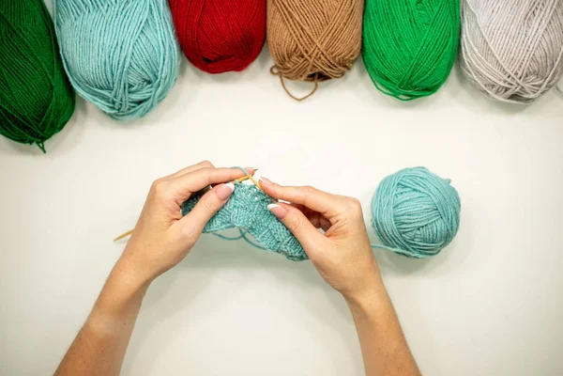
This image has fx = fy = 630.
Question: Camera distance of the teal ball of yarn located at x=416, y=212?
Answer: The camera is 700mm from the teal ball of yarn located at x=416, y=212.

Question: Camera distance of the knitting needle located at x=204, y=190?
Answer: The camera is 691mm from the knitting needle located at x=204, y=190.

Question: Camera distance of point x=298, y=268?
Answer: The camera is 771mm from point x=298, y=268.

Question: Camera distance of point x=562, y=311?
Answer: The camera is 784mm from point x=562, y=311.

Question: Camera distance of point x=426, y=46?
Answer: The camera is 701mm from point x=426, y=46.

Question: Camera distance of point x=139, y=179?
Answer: The camera is 773mm from point x=139, y=179.

